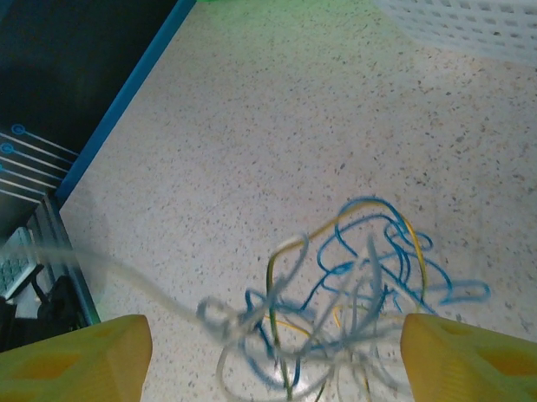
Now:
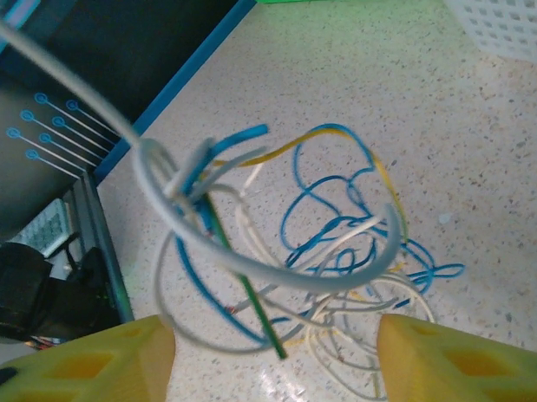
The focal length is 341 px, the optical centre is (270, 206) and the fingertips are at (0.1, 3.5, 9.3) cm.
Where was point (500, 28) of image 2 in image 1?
[427, 24]
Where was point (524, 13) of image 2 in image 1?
[444, 11]
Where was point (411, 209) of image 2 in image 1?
[362, 214]
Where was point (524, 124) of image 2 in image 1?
[461, 117]
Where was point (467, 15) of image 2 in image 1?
[394, 12]
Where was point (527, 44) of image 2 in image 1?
[454, 38]
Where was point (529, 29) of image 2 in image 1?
[452, 24]
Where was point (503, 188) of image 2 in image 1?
[446, 186]
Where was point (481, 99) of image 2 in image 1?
[420, 93]
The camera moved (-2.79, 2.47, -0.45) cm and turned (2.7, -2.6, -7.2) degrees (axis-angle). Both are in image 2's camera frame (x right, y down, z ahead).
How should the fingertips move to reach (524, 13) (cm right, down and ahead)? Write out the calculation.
Same point in image 1: (444, 11)
Lens distortion: small
Without the rotation = (444, 11) rotated by (-2.7, 2.6, 7.2) degrees = (482, 51)
Disparity in x = 482 − 524 = -42 px
Pixels from centre = 482 − 270 = 212 px
Depth = (focal length × move right − pixels from centre × move ahead) ÷ disparity = (341 × (-2.79) − 212 × (-0.45)) ÷ (-42) = (-951.39 − (-95.4)) ÷ (-42) = -855.99 ÷ (-42) = 20.4 cm
Right of the camera ≈ 15.4 cm
Down from the camera ≈ -11.7 cm
Offset = (right, down, depth) − fingertips = (15.4, -11.7, 20.4) − (0.1, 3.5, 9.3) = (15.3, -15.2, 11.1) cm
Is that point where the fingertips would close? no
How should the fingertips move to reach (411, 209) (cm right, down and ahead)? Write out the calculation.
Same point in image 1: (362, 214)
Lens distortion: small
Without the rotation = (362, 214) rotated by (-2.7, 2.6, 7.2) degrees = (376, 243)
Disparity in x = 376 − 411 = -35 px
Pixels from centre = 376 − 270 = 106 px
Depth = (focal length × move right − pixels from centre × move ahead) ÷ disparity = (341 × (-2.79) − 106 × (-0.45)) ÷ (-35) = (-951.39 − (-47.7)) ÷ (-35) = -903.69 ÷ (-35) = 25.8 cm
Right of the camera = (x − centre x) × depth ÷ focal length = (411 − 270) × 25.8 ÷ 341 = 10.7 cm
Down from the camera = (y − centre y) × depth ÷ focal length = (209 − 206) × 25.8 ÷ 341 = 0.2 cm
Offset = (right, down, depth) − fingertips = (10.7, 0.2, 25.8) − (0.1, 3.5, 9.3) = (10.6, -3.3, 16.5) cm
Is that point where the fingertips would close? no
